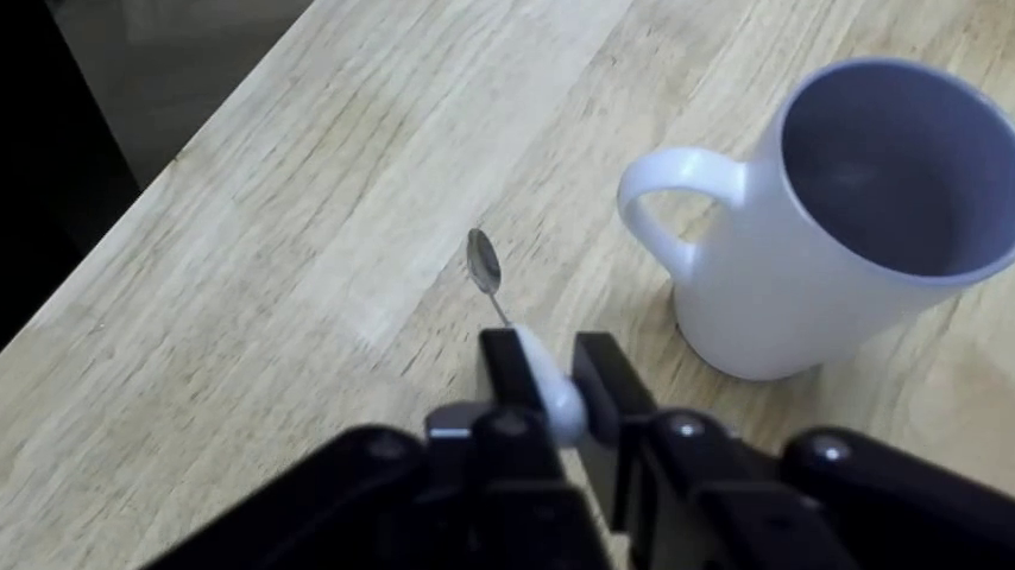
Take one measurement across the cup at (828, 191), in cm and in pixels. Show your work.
Real span ≈ 8.4 cm
Opposite edges: (784, 100), (895, 326)
Apparent span = √((895 - 784)² + (326 - 100)²) = 252 px
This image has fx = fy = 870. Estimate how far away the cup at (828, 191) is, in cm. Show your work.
Distance from the camera = focal length · real span / apparent span = 870 · 8.4 / 252 = 29.0 cm
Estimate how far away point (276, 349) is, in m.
0.381
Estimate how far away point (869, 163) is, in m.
0.307
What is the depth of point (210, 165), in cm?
41.6
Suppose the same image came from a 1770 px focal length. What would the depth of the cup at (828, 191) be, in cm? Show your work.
Distance from the camera = focal length · real span / apparent span = 1770 · 8.4 / 252 = 59.0 cm
